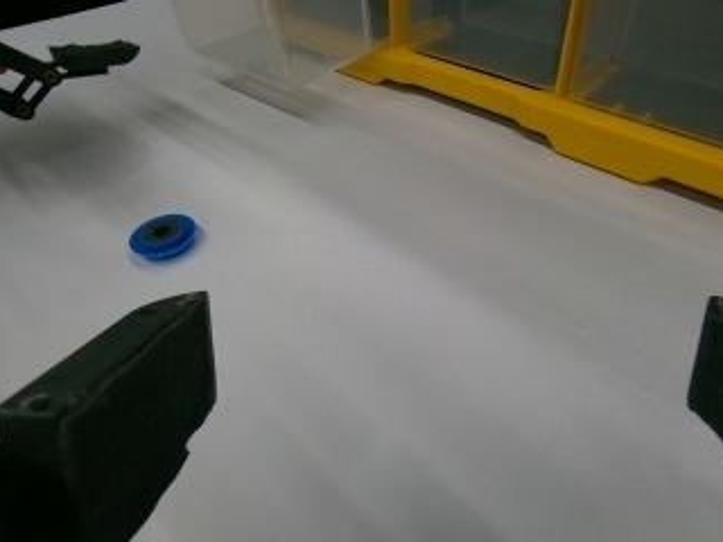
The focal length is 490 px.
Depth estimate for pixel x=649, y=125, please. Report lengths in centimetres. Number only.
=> 22.9
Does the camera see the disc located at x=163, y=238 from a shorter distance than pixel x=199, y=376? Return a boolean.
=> False
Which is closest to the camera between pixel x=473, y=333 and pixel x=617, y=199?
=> pixel x=473, y=333
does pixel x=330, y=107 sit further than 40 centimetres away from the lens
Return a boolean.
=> False
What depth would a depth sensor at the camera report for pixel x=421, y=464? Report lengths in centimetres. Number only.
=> 14.9
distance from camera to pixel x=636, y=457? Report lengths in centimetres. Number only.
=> 14.2
